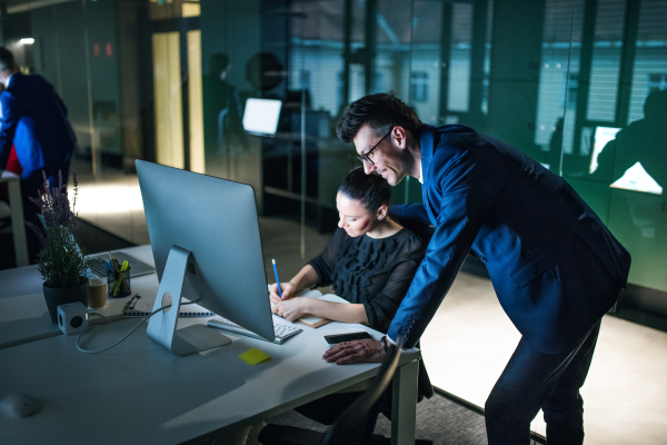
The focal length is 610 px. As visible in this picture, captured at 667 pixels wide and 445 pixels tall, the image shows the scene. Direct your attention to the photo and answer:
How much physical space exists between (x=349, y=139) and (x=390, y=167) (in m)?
0.16

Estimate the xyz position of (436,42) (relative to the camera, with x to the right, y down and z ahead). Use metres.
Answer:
(0.68, -1.19, 4.04)

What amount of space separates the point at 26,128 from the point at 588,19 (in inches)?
157

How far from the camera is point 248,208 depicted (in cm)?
157

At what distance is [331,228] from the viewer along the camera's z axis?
579 cm

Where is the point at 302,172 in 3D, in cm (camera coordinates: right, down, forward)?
(-28, -45, 551)

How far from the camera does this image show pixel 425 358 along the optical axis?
3389 mm

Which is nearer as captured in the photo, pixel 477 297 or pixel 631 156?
pixel 631 156

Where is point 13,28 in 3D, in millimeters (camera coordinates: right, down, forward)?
(-2536, -1539, 4832)

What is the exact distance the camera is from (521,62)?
3383 millimetres

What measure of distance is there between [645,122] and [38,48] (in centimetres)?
458

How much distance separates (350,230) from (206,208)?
80 centimetres

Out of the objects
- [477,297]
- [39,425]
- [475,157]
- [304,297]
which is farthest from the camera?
[477,297]

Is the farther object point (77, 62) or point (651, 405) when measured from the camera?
point (77, 62)

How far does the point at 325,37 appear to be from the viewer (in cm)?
547

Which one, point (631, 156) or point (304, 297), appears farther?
point (631, 156)

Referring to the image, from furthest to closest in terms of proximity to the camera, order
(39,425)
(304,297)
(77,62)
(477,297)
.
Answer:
(77,62) > (477,297) > (304,297) > (39,425)

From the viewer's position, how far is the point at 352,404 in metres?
1.18

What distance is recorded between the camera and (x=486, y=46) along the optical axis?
3.66 metres

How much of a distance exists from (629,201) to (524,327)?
122cm

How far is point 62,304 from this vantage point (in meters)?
1.97

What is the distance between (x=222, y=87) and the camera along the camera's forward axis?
5383 millimetres

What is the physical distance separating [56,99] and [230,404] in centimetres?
400
